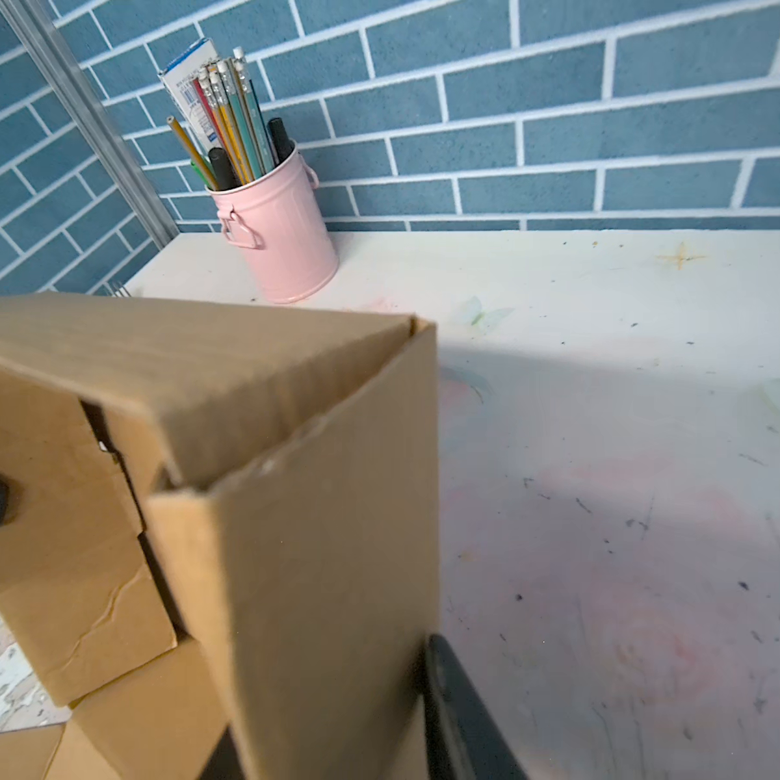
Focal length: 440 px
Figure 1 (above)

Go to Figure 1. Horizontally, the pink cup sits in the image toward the left.
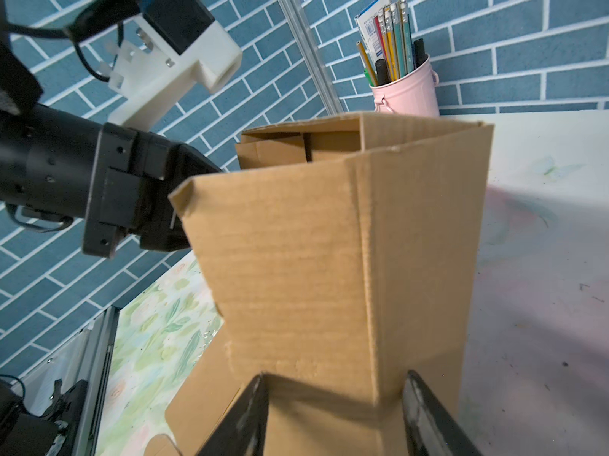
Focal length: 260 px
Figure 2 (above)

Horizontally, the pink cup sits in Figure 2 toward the right.
